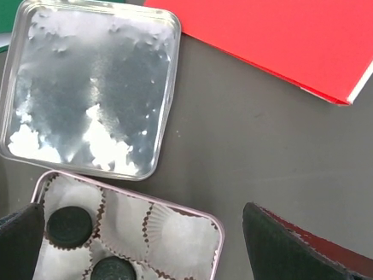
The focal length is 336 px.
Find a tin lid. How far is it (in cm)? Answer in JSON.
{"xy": [92, 85], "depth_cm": 36.3}
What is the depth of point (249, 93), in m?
0.341
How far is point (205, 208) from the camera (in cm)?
33.5
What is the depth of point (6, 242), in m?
0.109
